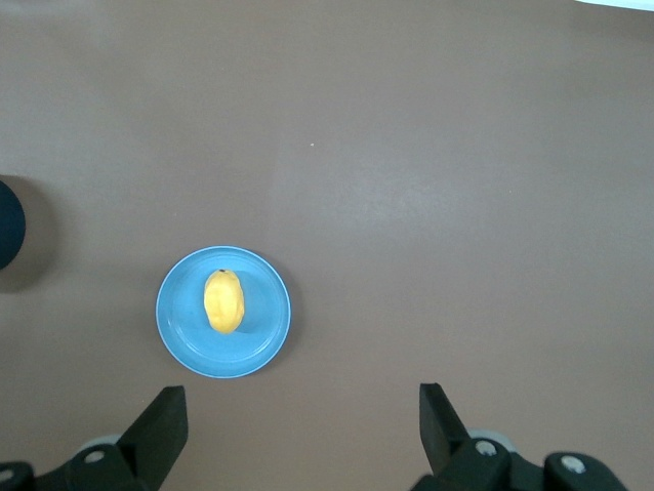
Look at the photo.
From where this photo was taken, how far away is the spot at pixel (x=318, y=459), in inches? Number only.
24.4

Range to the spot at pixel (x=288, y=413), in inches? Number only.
24.2

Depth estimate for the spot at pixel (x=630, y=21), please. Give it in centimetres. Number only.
60.5

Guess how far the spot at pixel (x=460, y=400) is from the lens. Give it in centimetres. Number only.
62.2

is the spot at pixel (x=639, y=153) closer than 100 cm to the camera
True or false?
true

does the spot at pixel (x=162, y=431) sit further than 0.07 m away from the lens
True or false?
true

